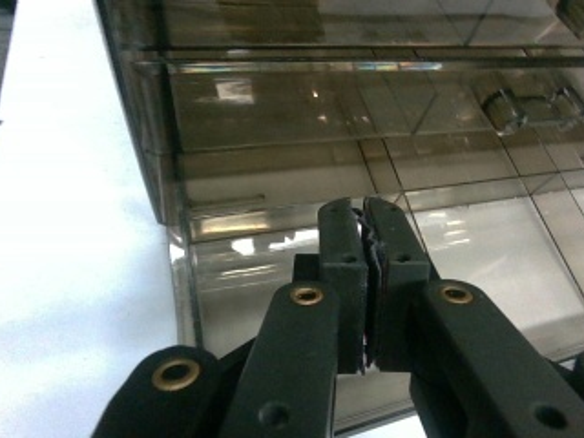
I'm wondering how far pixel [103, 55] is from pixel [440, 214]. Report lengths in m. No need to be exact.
Pixel [103, 55] lies at a distance from pixel [440, 214] of about 0.16 m.

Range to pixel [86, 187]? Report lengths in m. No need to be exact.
Looking through the camera, pixel [86, 187] is about 0.15 m away.

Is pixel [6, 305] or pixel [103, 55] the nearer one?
Between pixel [103, 55] and pixel [6, 305], the nearer to the camera turns out to be pixel [6, 305].

